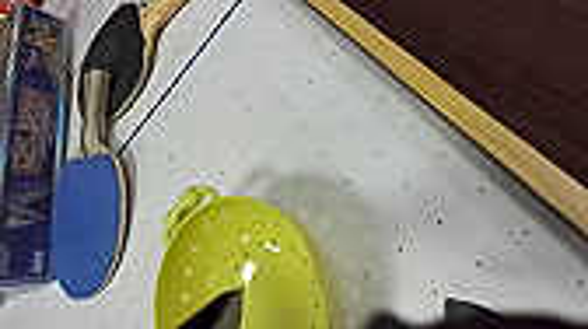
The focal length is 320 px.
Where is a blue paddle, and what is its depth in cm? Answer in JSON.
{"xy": [89, 225], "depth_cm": 33.3}
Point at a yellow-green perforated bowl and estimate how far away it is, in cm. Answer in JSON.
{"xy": [239, 246], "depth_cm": 21.3}
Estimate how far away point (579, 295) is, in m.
0.130
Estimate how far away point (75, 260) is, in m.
0.339
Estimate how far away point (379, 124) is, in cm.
19.2
